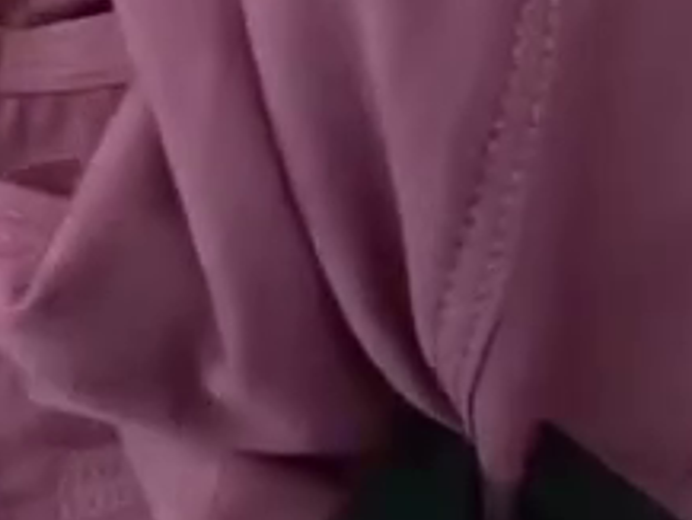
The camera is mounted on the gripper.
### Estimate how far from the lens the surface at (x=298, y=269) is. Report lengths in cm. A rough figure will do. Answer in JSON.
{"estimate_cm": 11}

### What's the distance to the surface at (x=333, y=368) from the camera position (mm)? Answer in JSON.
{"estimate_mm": 110}

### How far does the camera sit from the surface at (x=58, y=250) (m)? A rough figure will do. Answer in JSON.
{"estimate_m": 0.12}

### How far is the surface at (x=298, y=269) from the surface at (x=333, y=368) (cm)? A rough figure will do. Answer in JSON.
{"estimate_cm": 1}

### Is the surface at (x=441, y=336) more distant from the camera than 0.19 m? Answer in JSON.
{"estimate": false}

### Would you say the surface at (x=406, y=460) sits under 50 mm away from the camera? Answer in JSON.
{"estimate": false}

